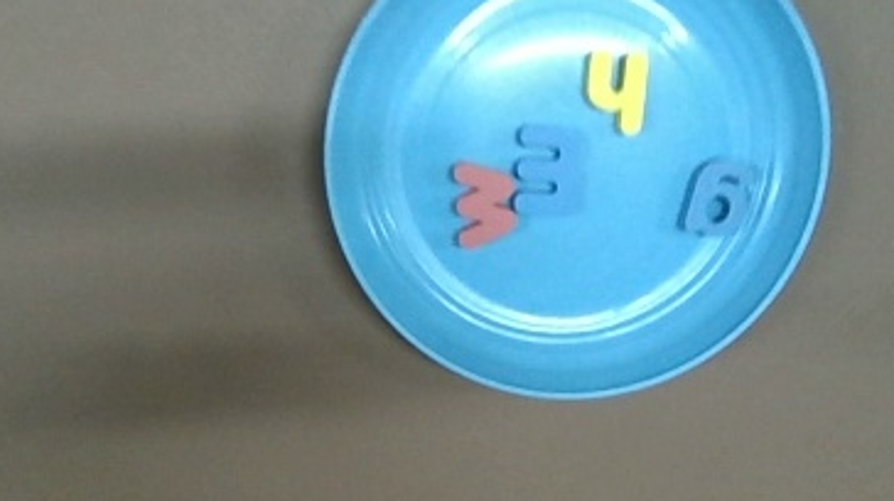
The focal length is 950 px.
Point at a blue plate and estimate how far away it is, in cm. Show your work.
Location: (580, 136)
Edge pixels: (325, 146), (828, 146)
Size in pixels = 828 - 325 = 503 px
True size ~ 19.8 cm
Distance = focal length * true size / size in pixels = 950 * 19.8 / 503 = 37.4 cm
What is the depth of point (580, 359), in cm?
40.1
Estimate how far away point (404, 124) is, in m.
0.390
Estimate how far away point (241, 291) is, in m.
0.409
